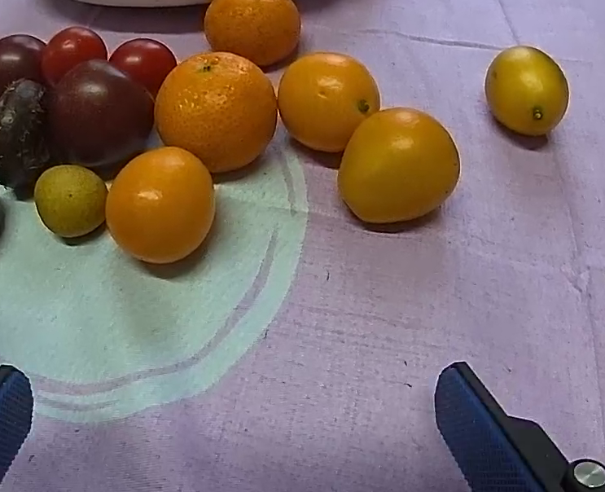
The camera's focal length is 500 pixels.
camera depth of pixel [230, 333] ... 14.9 centimetres
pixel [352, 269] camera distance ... 16.3 centimetres
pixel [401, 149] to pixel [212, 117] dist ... 6.3 centimetres
